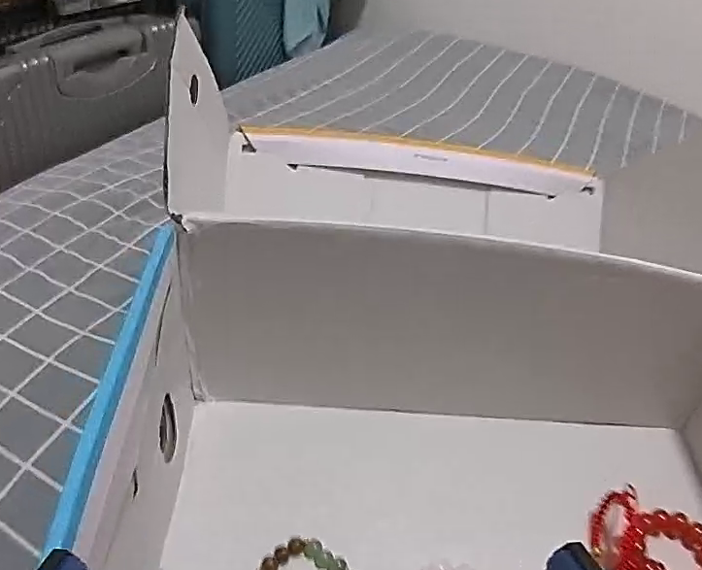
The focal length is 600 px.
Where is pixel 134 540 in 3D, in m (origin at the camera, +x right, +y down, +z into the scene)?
(-0.084, 0.096, 0.204)

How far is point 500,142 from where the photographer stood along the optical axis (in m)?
0.863

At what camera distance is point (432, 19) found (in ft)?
4.159

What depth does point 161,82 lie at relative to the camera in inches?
34.84

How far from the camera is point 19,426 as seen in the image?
11.93 inches

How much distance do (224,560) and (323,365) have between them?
11.9 cm

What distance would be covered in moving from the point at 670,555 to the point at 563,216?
328 millimetres

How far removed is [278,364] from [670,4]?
3.861ft

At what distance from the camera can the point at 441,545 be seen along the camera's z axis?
27.4 cm

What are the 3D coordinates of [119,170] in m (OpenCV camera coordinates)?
(-0.249, -0.133, 0.616)

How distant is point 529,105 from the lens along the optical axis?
3.280ft

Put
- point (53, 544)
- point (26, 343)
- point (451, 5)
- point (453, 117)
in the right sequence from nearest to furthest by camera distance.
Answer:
point (53, 544), point (26, 343), point (453, 117), point (451, 5)

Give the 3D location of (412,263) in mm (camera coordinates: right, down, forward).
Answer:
(30, -11, 292)

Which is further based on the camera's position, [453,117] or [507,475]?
[453,117]

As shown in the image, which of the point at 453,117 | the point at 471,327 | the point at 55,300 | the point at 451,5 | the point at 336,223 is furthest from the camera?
the point at 451,5

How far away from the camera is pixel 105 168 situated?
24.48 inches

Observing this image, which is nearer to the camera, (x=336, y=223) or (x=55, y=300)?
(x=336, y=223)

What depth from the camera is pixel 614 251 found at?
500 mm

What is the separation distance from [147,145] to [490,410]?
21.60 inches

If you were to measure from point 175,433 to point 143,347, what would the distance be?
0.091 m

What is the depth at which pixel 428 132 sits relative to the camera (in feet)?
2.818

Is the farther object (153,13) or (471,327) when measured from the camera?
(153,13)

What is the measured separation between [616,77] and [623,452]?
105.6 centimetres
